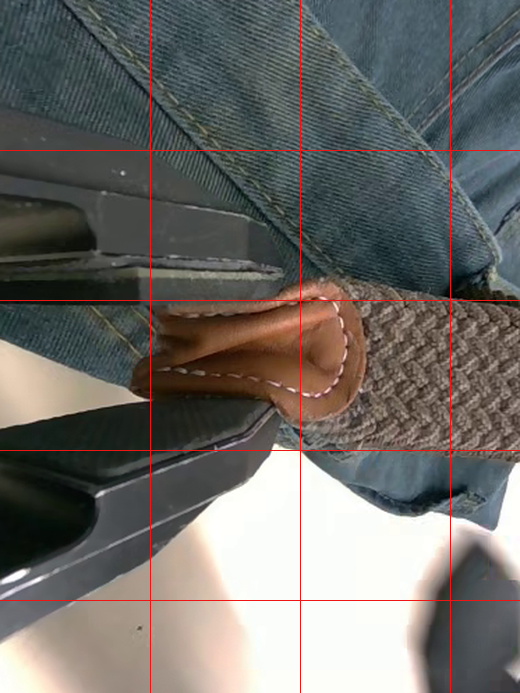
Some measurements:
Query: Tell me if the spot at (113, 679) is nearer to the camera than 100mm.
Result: Nope
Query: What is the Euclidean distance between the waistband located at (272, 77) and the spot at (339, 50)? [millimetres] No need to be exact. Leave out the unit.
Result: 22
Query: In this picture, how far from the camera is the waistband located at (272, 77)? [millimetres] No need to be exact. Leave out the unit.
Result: 136
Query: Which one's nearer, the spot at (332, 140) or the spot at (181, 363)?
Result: spot at (181, 363)
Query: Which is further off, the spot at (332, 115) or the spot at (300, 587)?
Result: spot at (300, 587)
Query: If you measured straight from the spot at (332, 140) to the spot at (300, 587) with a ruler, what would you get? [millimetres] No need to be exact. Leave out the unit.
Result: 225
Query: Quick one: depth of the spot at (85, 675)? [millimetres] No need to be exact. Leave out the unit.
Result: 223
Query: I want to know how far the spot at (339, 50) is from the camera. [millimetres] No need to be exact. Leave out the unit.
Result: 142
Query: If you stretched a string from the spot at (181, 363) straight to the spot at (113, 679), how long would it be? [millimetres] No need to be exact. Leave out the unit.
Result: 196
